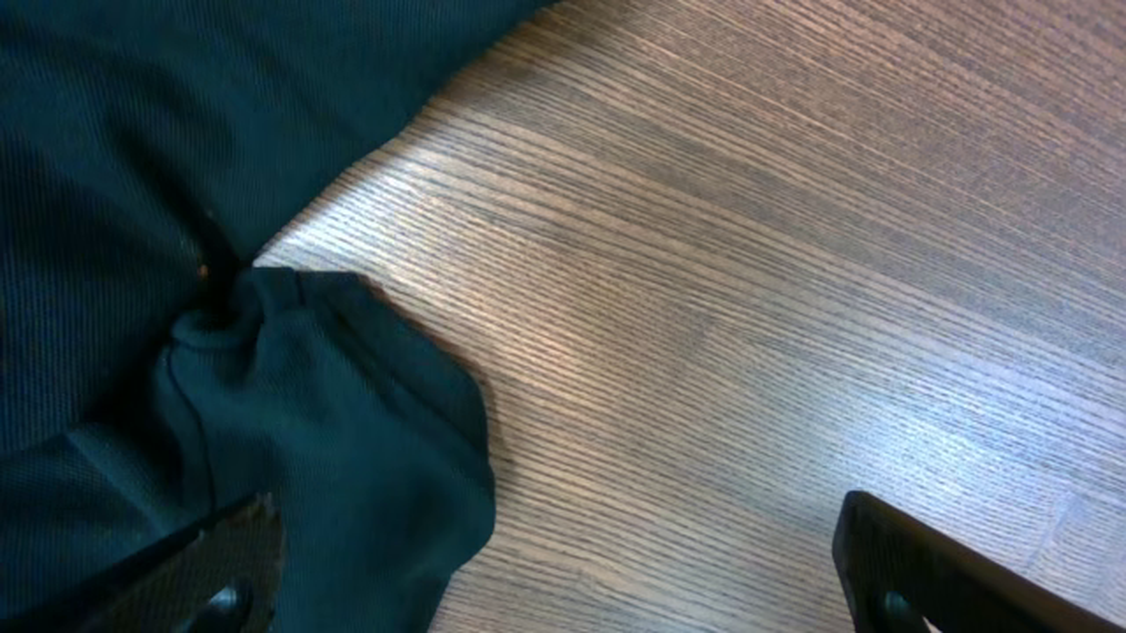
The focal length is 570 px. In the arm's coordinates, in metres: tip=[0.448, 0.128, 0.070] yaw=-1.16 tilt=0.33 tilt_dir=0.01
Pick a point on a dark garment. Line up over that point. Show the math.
Dark garment: at (194, 108)
Spot straight below the gripper: (527, 389)
Offset right in the image: about -0.081 m
Offset up in the image: about 0.077 m
Image right, in the arm's axes = (cos(yaw), sin(yaw)) = (cos(-1.16), sin(-1.16)) = (0.399, -0.917)
Image up, in the arm's axes = (-sin(yaw), cos(yaw)) = (0.917, 0.399)
Move = offset right * image right + offset up * image up = -0.081 * (0.399, -0.917) + 0.077 * (0.917, 0.399) = (0.038, 0.105) m
New position = tip + move = (0.448, 0.128) + (0.038, 0.105) = (0.486, 0.233) m
Length of the move = sqrt(0.038^2 + 0.105^2) = 0.112 m
Lined up before moving (within 0.02 m)? 0.112 >= 0.02, so no
